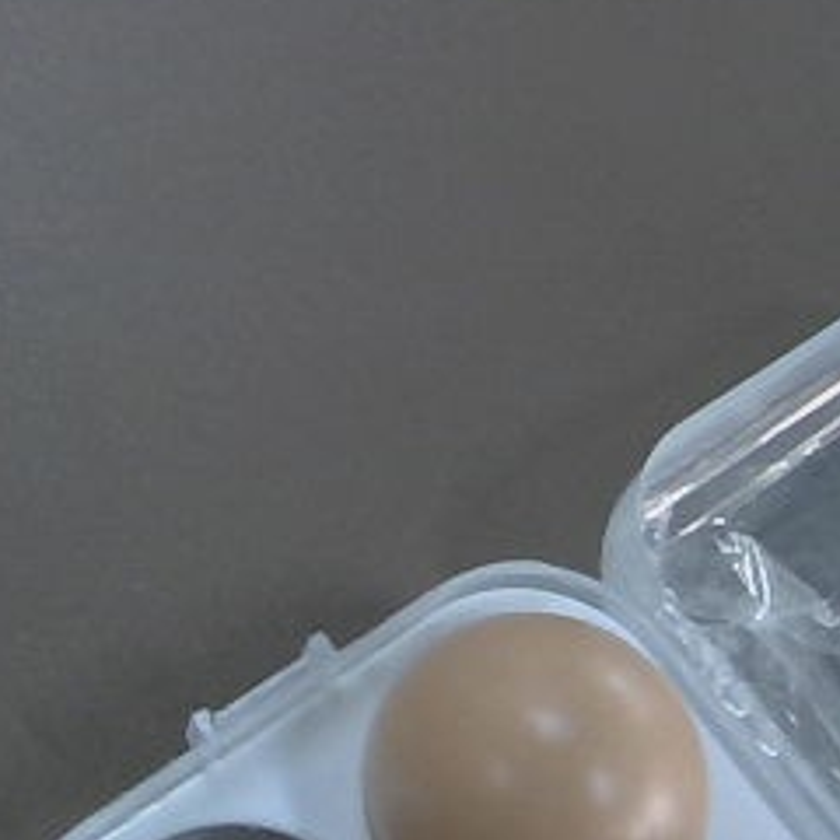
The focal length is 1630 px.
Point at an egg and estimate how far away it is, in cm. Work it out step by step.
Position in the image: (537, 785)
Edge pixels: (365, 787), (705, 787)
Size in the image = 705 - 365 = 340 px
Actual size ~ 4.1 cm
Distance from the camera = focal length * actual size / size in the image = 1630 * 4.1 / 340 = 19.7 cm
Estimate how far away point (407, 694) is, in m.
0.202
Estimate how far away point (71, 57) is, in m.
0.296
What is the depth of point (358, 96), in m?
0.304
